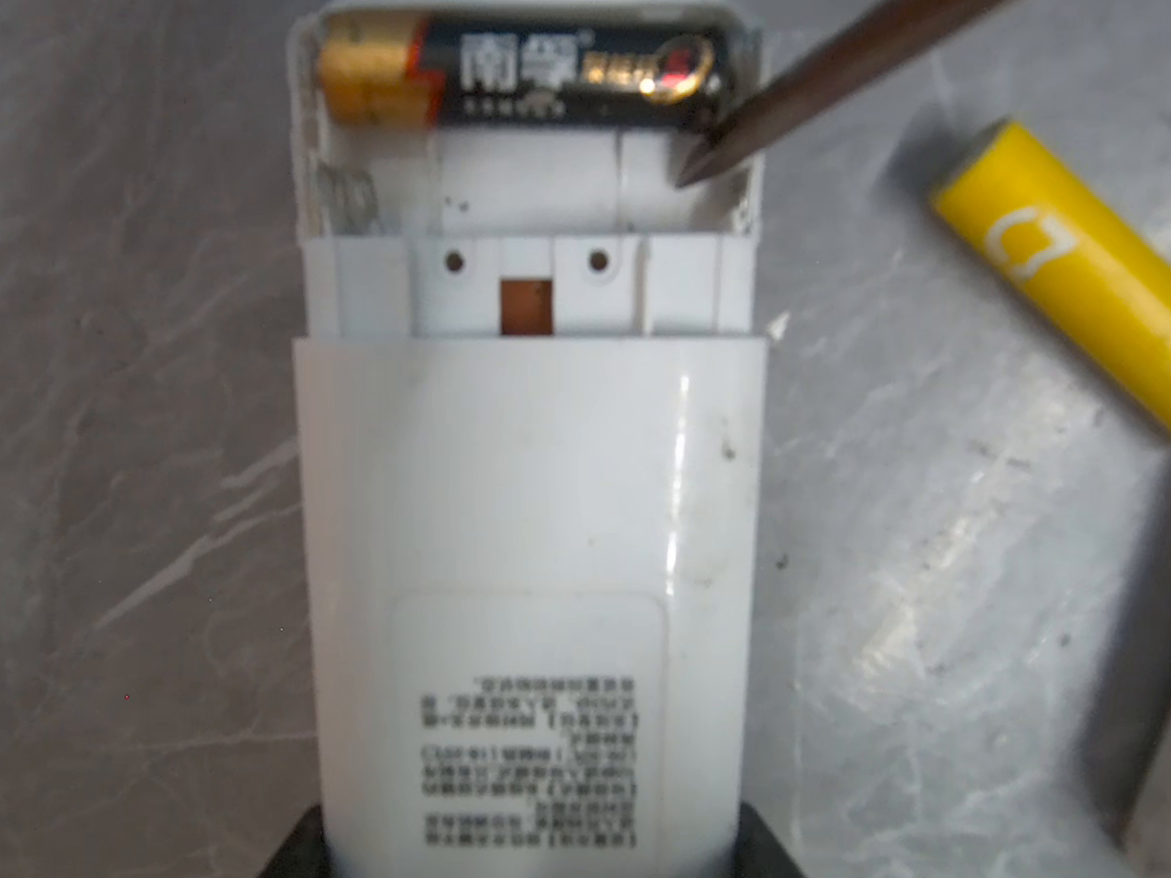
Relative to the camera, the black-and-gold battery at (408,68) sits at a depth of 6.9 centimetres.
